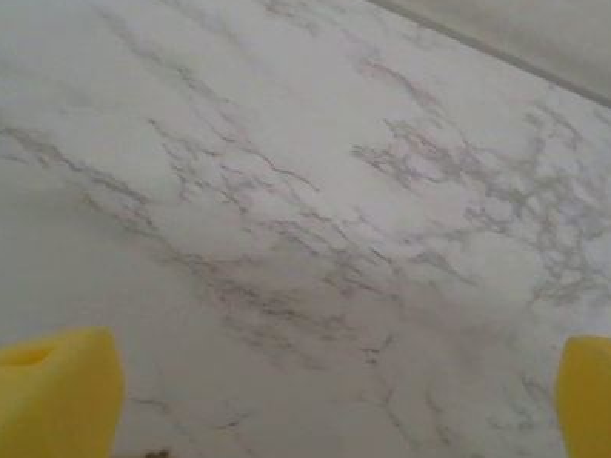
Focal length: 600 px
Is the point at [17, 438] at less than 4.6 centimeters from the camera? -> no
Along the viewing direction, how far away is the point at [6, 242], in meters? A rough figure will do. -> Its depth is about 0.30 meters.
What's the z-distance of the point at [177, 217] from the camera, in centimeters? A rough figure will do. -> 35 centimeters from the camera.
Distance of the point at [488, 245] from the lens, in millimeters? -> Close to 497 millimeters.
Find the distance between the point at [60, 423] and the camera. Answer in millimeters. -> It's 81 millimeters away.
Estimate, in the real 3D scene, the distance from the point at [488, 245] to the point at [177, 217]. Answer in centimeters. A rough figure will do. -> About 27 centimeters, straight-line.
